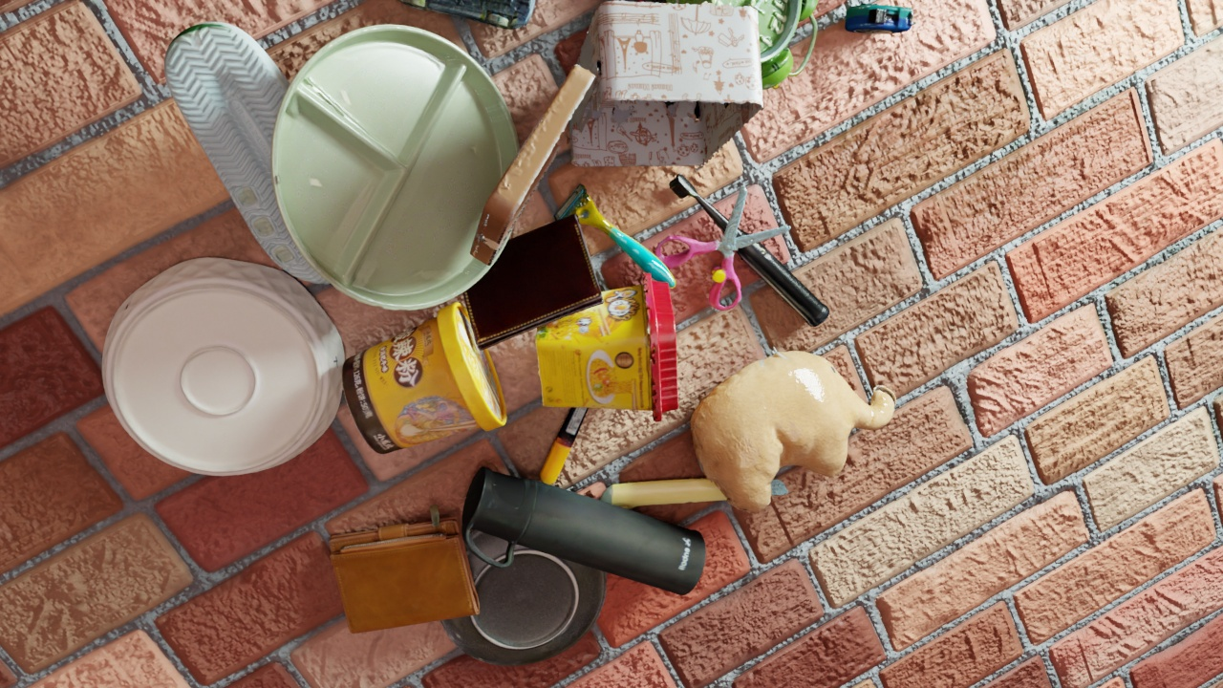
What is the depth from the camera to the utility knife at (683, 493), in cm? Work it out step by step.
Opposite edges: (601, 497), (784, 483)
True span across the line of sight ≈ 19.3 cm
Span in the image = sqrt((784 - 601)^2 + (497 - 483)^2) = 184 px
Focal length ≈ 880 px
Depth = focal length * true span / span in the image = 880 * 19.3 / 184 = 92.3 cm
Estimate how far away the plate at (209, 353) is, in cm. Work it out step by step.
Opposite edges: (102, 359), (345, 359)
True span across the line of sight ≈ 21.6 cm
Span in the image = 345 - 102 = 243 px
Depth = focal length * true span / span in the image = 880 * 21.6 / 243 = 78.2 cm
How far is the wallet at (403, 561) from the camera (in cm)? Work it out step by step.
Opposite edges: (338, 589), (468, 556)
True span across the line of sight ≈ 13.1 cm
Span in the image = sqrt((468 - 338)^2 + (589 - 556)^2) = 134 px
Depth = focal length * true span / span in the image = 880 * 13.1 / 134 = 86.0 cm
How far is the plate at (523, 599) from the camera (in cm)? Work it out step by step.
Opposite edges: (441, 622), (596, 622)
True span across the line of sight ≈ 16.0 cm
Span in the image = 596 - 441 = 155 px
Depth = focal length * true span / span in the image = 880 * 16.0 / 155 = 90.8 cm
